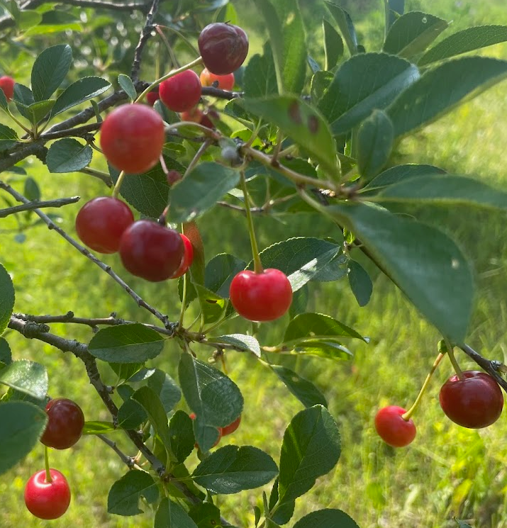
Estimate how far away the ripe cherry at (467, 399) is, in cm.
35.9
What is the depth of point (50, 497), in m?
0.40
